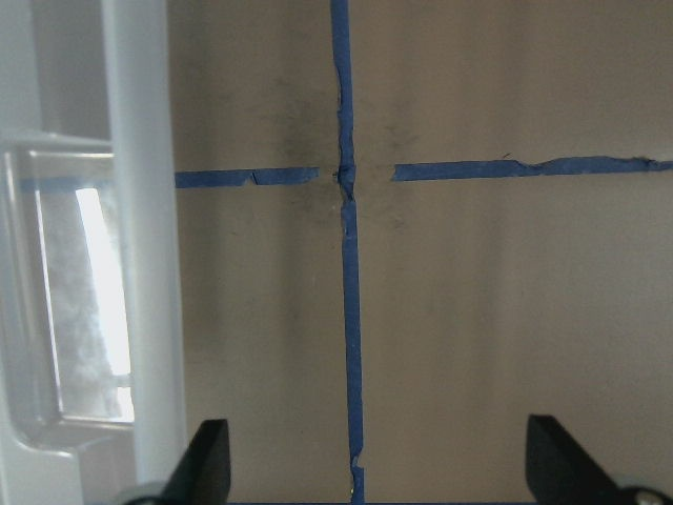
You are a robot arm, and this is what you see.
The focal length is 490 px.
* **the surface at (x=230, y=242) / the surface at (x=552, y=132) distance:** 21 cm
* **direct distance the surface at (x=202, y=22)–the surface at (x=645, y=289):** 32 cm
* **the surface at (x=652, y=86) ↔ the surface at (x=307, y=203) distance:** 21 cm
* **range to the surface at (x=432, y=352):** 32 cm
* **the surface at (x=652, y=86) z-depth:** 28 cm
